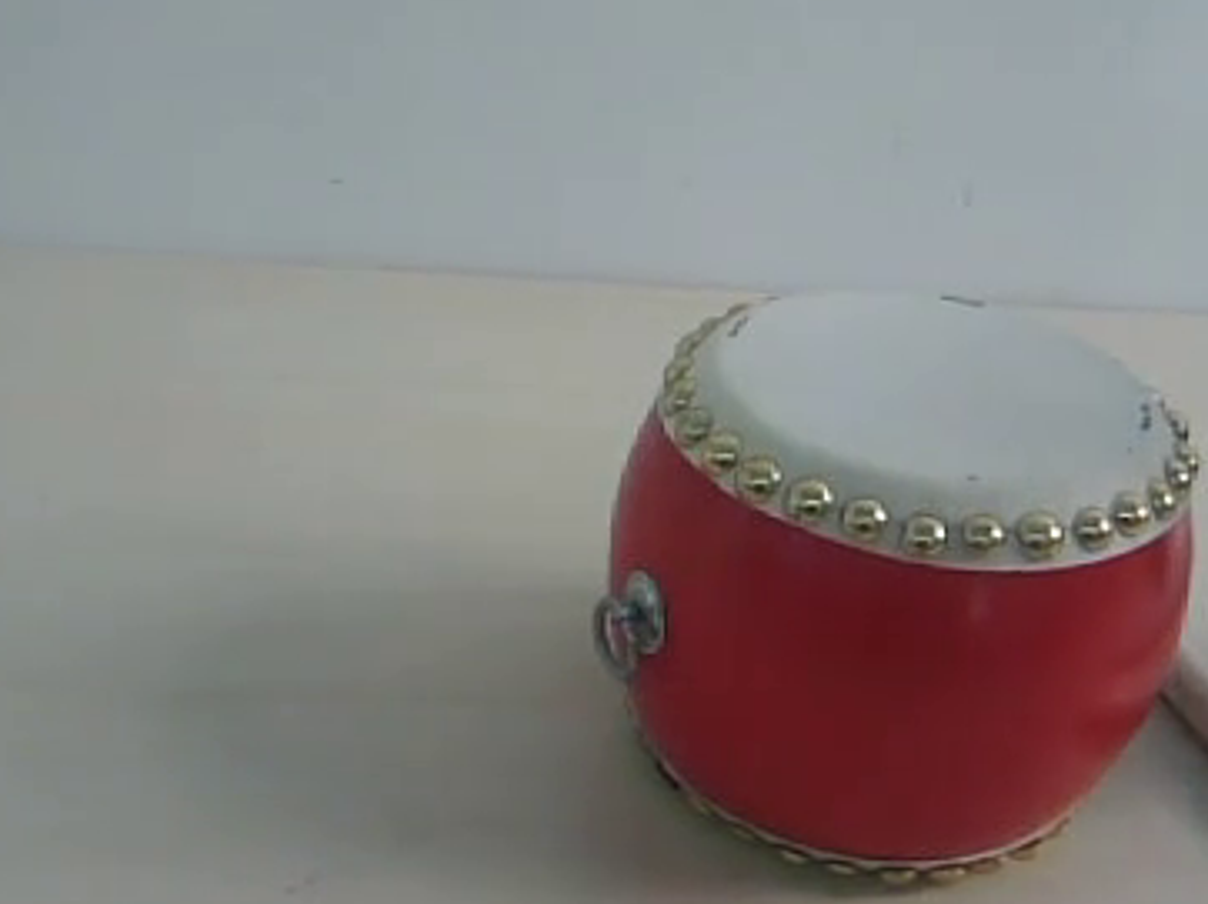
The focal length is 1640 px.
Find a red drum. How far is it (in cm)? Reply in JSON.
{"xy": [902, 582], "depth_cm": 34.1}
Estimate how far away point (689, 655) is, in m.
0.373
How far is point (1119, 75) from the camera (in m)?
0.660
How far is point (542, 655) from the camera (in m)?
0.466
